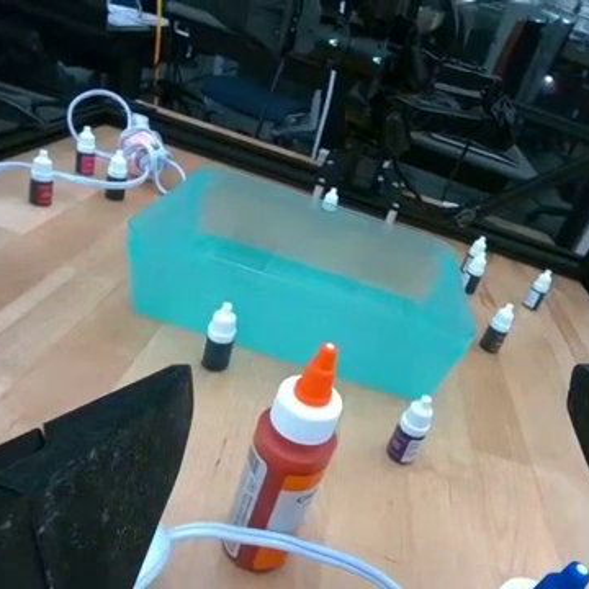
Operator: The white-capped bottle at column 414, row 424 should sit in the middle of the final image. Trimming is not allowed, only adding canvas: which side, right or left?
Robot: Right
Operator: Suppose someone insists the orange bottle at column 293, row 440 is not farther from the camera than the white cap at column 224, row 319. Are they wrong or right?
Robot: Right
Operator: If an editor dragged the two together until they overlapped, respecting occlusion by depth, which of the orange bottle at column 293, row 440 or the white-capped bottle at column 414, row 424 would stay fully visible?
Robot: The orange bottle
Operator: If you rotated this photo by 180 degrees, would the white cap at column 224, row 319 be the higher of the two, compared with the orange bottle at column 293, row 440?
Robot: No
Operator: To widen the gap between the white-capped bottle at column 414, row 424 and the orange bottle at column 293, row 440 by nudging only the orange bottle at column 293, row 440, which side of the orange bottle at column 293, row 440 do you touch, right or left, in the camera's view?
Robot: Right
